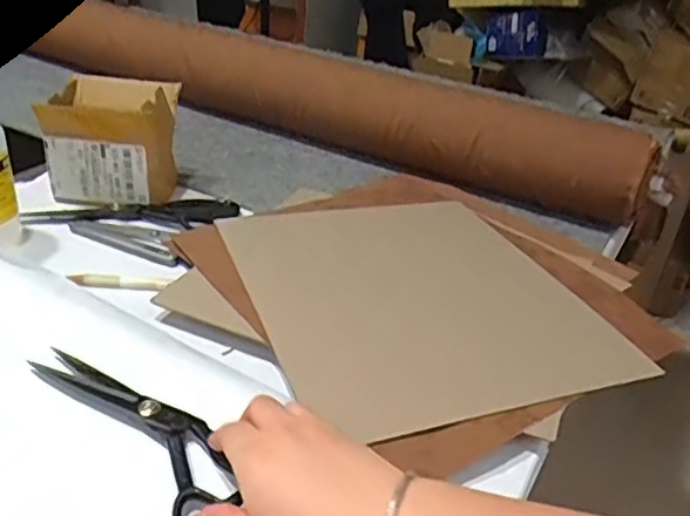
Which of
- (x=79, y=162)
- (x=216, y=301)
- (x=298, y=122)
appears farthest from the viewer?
(x=298, y=122)

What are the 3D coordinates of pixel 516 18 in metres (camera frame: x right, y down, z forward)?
(0.495, -0.691, 1.965)

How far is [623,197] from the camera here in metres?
0.808

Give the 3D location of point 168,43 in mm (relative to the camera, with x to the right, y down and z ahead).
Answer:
(-272, -329, 1050)

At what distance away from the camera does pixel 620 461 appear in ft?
4.654

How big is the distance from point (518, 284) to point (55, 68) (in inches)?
37.49

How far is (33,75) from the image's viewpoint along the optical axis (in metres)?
1.190

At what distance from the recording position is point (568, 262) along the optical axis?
0.742 metres

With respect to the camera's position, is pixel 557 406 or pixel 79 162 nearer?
pixel 557 406

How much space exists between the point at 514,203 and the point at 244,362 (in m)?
0.448

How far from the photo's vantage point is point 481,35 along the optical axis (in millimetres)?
2148

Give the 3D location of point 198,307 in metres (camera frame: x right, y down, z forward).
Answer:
(-0.132, 0.045, 0.618)

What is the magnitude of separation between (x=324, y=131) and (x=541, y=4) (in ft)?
4.221

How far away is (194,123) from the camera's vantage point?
42.07 inches

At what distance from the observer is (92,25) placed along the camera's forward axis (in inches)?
45.84

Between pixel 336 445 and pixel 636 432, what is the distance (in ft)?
4.088

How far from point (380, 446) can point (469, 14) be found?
6.194ft

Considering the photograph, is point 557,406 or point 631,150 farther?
point 631,150

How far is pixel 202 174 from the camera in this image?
0.902m

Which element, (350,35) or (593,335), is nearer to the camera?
(593,335)

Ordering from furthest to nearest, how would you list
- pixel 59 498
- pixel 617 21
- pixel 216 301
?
pixel 617 21 → pixel 216 301 → pixel 59 498

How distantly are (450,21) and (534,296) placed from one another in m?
1.786

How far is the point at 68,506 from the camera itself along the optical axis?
439 millimetres
